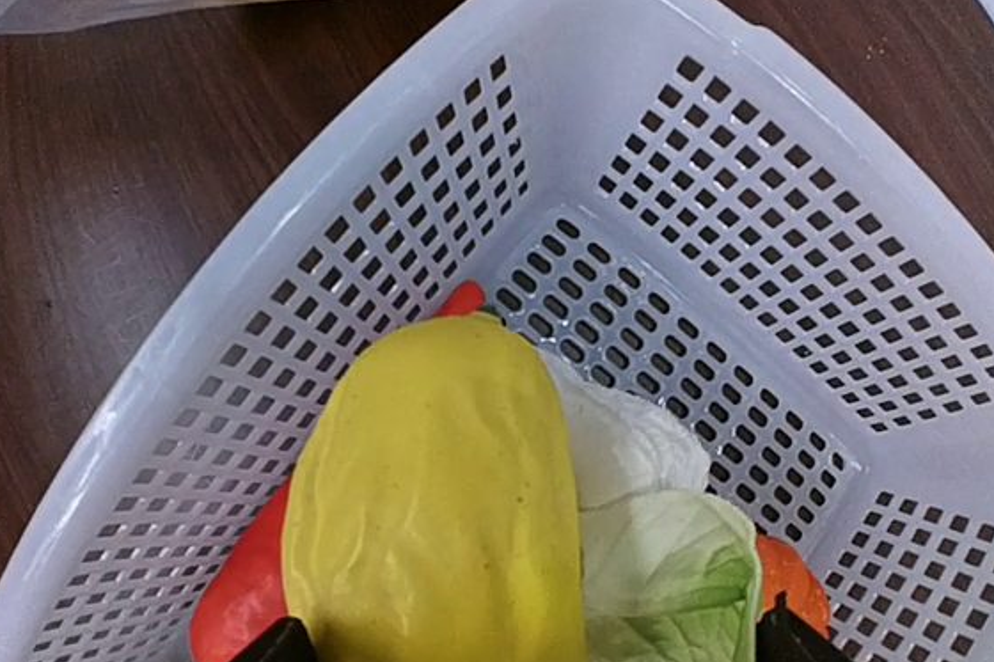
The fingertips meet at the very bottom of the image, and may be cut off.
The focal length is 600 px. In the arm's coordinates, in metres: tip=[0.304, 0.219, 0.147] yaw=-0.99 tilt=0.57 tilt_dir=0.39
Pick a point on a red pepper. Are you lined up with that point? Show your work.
Red pepper: pixel (244, 598)
Spot straight below the gripper: (537, 652)
Gap right in the picture: about -0.088 m
Gap up in the picture: about -0.021 m (as if seen from straight overhead; perspective puts the point's pixel above the landing spot)
Picture right, in the arm's axes = (cos(yaw), sin(yaw)) = (cos(-0.99), sin(-0.99)) = (0.549, -0.836)
Picture up, in the arm's axes = (-sin(yaw), cos(yaw)) = (0.836, 0.549)
Move = gap right * picture right + gap up * picture up = -0.088 * (0.549, -0.836) + (-0.021) * (0.836, 0.549) = (-0.066, 0.062) m
Target = tip + move = (0.304, 0.219) + (-0.066, 0.062) = (0.238, 0.281) m
Distance to move = sqrt((-0.066)^2 + 0.062^2) = 0.091 m
Lined up (within 0.02 m)? 0.091 >= 0.02, so no
